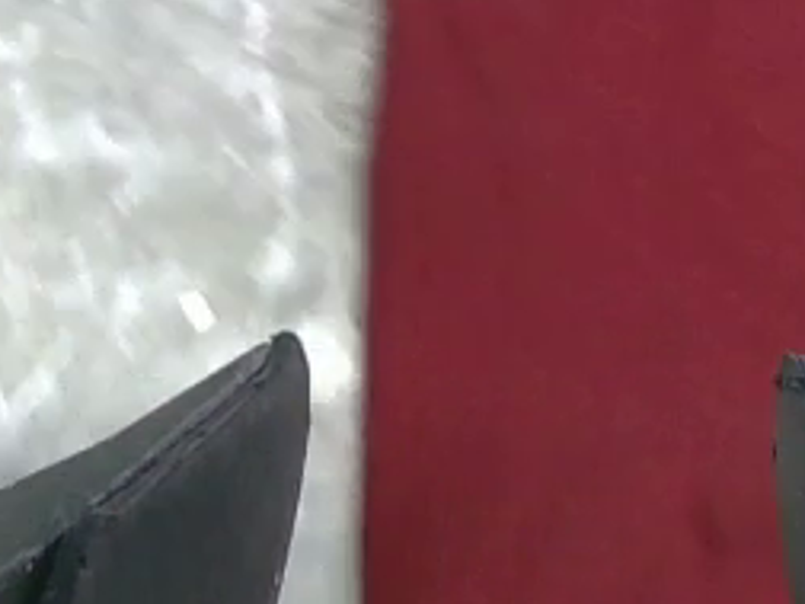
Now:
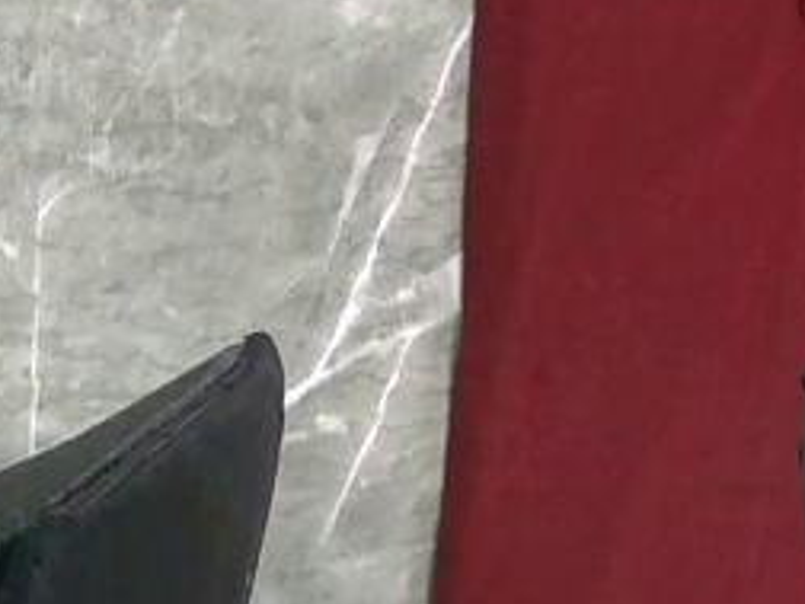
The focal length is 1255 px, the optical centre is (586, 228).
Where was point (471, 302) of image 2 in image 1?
out of view
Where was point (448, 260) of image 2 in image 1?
out of view
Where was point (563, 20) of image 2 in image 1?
out of view
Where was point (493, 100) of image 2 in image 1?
out of view
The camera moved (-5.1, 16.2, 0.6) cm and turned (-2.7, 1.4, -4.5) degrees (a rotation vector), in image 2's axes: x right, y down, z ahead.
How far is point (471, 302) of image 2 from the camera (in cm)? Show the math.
Same point in image 1: out of view, so can't triangulate
Depth by eye ≈ 35.3 cm
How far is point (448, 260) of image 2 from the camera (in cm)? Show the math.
Same point in image 1: out of view, so can't triangulate
Depth by eye ≈ 35.1 cm
